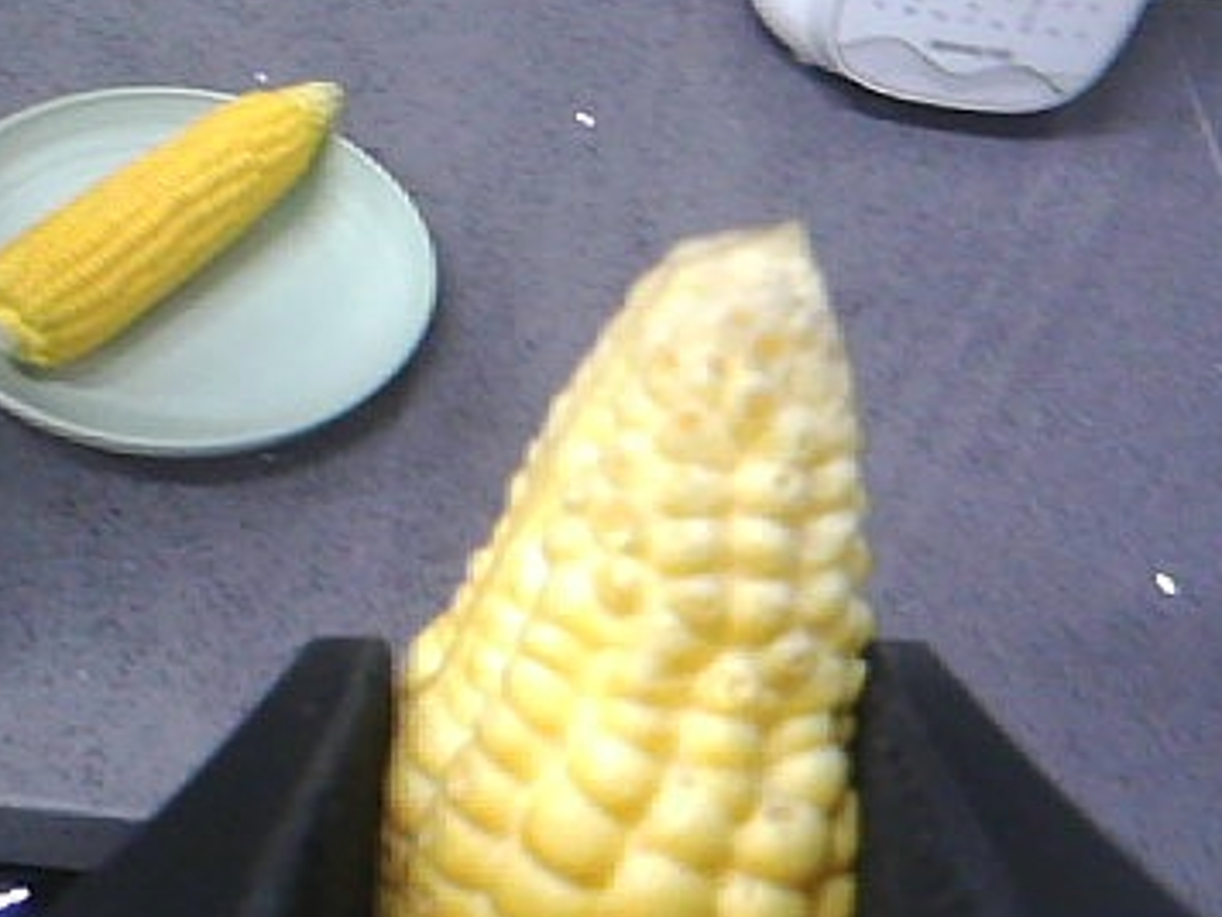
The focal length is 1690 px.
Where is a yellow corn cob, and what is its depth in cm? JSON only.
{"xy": [70, 283], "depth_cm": 60.0}
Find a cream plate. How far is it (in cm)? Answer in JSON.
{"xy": [317, 307], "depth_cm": 66.5}
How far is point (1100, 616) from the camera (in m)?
0.662
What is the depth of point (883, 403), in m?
0.709
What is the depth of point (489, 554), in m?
0.119
